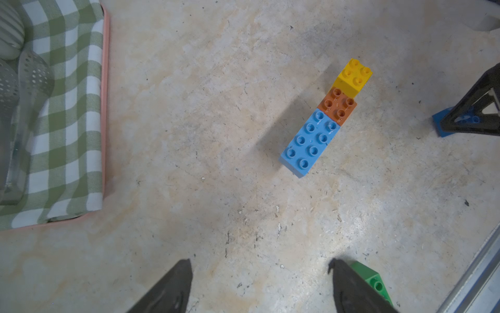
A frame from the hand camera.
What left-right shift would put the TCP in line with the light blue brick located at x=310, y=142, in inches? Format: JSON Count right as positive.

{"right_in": 2.2}

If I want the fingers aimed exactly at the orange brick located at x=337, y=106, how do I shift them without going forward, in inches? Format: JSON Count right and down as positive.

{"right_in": 3.4, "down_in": -2.2}

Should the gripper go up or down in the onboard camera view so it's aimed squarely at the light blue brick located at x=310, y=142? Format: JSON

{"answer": "up"}

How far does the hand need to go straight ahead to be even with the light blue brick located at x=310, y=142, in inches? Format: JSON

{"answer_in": 4.1}

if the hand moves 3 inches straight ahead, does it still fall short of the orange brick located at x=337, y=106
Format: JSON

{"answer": true}

